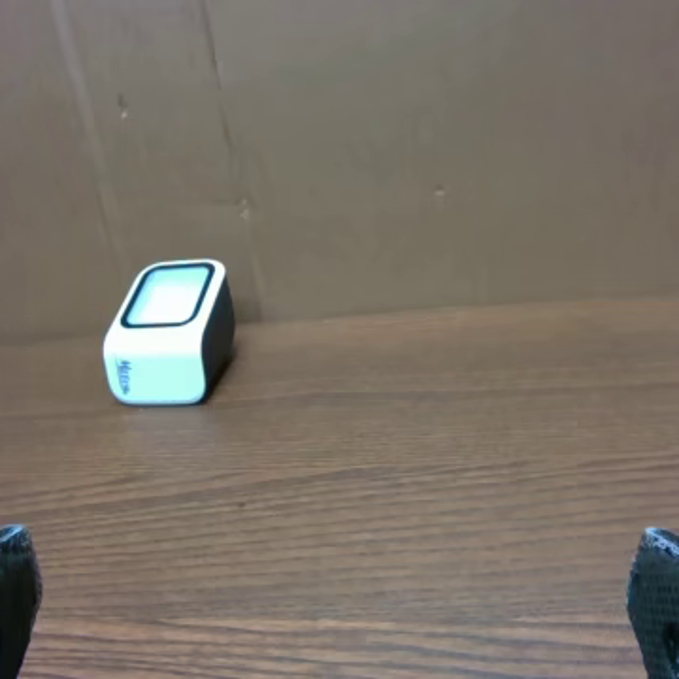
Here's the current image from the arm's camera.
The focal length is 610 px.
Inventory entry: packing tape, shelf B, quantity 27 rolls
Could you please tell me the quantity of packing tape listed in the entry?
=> 27 rolls
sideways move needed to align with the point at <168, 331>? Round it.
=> Close to 14 cm to the left.
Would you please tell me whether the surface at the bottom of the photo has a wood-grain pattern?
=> Yes, it does.
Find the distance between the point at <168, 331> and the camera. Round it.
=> 51 cm or so.
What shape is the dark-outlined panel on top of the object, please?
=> A square with rounded corners
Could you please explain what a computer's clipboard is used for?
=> It temporarily holds copied or cut data so that it can be pasted elsewhere.
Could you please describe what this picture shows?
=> A small white and black object with rounded corners sits on a brown wood-grain surface near a plain brownish backdrop, with dark gripper tips at the lower left and right edges.
